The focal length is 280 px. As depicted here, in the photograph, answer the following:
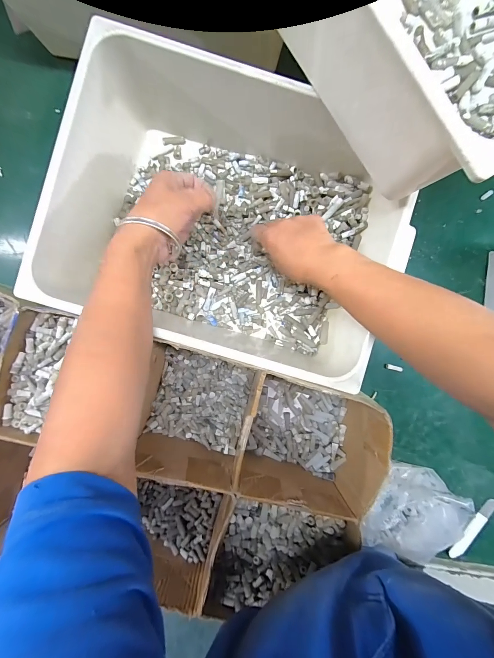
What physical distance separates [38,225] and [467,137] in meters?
0.35

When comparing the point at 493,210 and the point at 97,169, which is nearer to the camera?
the point at 97,169

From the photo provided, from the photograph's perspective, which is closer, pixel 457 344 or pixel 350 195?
pixel 457 344

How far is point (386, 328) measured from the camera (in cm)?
24.9

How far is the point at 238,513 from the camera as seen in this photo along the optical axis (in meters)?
0.30

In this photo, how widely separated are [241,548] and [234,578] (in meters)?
0.04

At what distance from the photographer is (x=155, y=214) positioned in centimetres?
26.4

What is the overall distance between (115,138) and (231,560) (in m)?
0.49

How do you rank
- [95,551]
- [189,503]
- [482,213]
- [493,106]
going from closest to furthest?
[95,551] → [493,106] → [189,503] → [482,213]

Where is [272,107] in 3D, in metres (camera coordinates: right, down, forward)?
(0.030, -0.262, 0.335)

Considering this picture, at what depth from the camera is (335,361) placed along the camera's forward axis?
0.33m

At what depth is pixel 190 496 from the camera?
364 mm

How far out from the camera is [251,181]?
375 millimetres

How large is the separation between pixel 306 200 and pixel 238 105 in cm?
13.5

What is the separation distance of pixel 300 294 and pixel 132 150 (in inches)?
11.59

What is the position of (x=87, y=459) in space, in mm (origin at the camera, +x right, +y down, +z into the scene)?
(-108, 89, 192)

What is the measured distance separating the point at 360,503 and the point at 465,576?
28.9 cm

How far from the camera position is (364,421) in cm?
33.6

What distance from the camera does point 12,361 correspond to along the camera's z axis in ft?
0.92

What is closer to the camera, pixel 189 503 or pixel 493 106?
pixel 493 106

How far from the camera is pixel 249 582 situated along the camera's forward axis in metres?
0.30

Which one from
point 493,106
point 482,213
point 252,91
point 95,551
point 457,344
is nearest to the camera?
point 95,551

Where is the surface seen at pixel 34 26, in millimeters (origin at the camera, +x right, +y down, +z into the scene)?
(-261, -372, 349)
